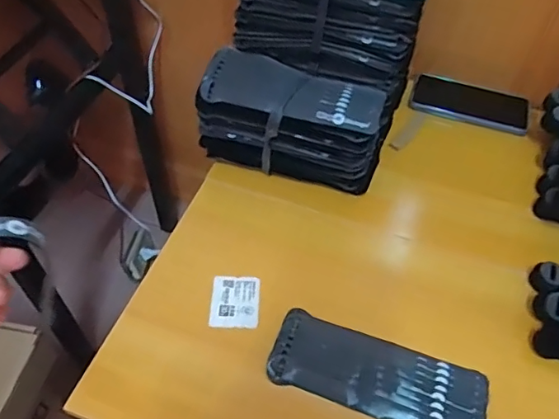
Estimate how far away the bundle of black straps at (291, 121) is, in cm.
59.9
